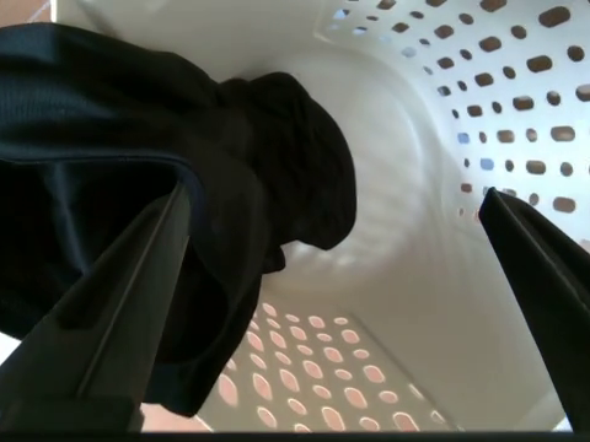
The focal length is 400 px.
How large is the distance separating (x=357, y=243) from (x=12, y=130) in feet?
1.457

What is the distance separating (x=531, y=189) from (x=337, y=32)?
0.270 metres

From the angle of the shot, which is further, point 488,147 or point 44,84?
point 488,147

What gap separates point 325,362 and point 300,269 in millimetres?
166

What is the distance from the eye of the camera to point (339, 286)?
1.780 ft

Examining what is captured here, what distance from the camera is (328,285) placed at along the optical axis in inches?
21.36

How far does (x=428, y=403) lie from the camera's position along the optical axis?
356 mm

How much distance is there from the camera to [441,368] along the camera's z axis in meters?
0.393

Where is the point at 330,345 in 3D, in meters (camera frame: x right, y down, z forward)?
(0.038, 0.133, 0.428)

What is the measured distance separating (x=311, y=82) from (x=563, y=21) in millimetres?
273

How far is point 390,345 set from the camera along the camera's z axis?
0.436 m

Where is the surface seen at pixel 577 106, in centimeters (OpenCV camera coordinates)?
(24.4, -9.9, 33.6)

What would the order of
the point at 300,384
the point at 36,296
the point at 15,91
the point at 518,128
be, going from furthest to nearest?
the point at 518,128 > the point at 300,384 > the point at 36,296 > the point at 15,91

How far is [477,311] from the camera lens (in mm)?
429

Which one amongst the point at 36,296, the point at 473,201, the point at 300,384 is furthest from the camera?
the point at 473,201

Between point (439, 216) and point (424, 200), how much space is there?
0.100 feet

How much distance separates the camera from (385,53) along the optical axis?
0.468 m

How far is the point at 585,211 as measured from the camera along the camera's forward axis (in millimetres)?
362

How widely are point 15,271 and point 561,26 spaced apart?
1.326 ft

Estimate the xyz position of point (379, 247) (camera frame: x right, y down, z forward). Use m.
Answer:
(0.118, 0.036, 0.555)

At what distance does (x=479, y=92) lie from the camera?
42.1 centimetres

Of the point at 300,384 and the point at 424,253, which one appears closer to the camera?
the point at 300,384

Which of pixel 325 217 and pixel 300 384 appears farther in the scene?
pixel 325 217
